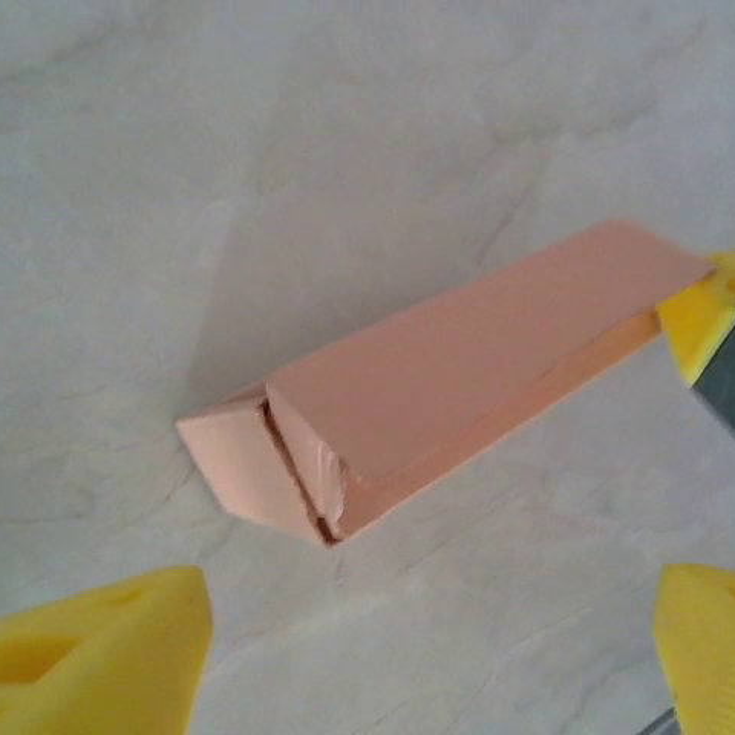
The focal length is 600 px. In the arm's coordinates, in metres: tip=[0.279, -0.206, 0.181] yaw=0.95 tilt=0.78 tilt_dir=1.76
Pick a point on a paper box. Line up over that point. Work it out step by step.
Paper box: pixel (359, 424)
Spot straight below the gripper: (184, 493)
Gap right in the image ≈ 0.009 m
Gap up in the image ≈ 0.026 m
Image right, in the arm's axes = (cos(yaw), sin(yaw)) = (cos(0.95), sin(0.95)) = (0.582, 0.813)
Image up, in the arm's axes = (-sin(yaw), cos(yaw)) = (-0.813, 0.582)
Move = gap right * image right + gap up * image up = 0.009 * (0.582, 0.813) + 0.026 * (-0.813, 0.582) = (-0.016, 0.022) m
New position = tip + move = (0.279, -0.206) + (-0.016, 0.022) = (0.263, -0.184) m
Distance to move = sqrt((-0.016)^2 + 0.022^2) = 0.027 m
Lined up before moving (within 0.02 m)? 0.027 >= 0.02, so no
